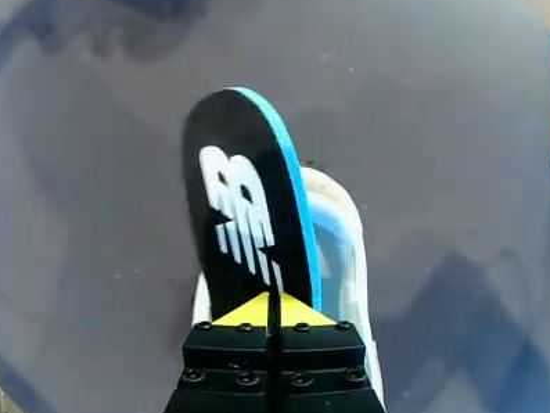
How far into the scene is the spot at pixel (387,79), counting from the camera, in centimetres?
24.1 centimetres
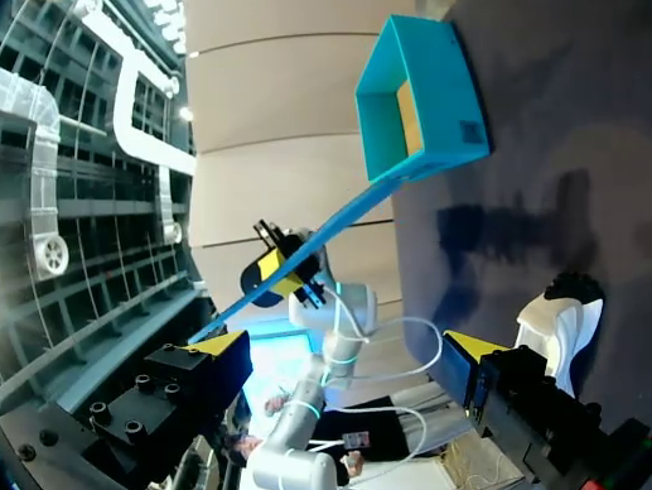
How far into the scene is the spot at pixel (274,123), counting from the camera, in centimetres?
178.7 centimetres
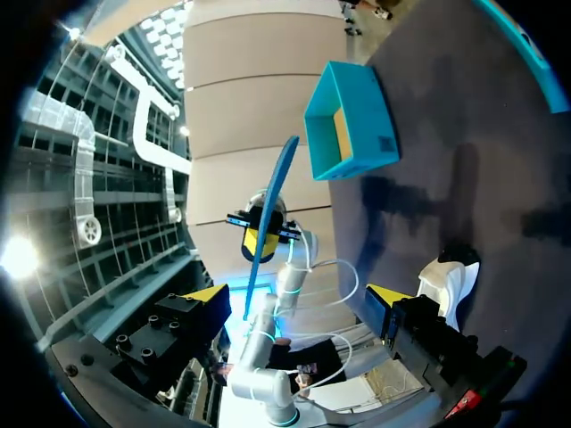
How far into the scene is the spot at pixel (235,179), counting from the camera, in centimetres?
170.0 centimetres
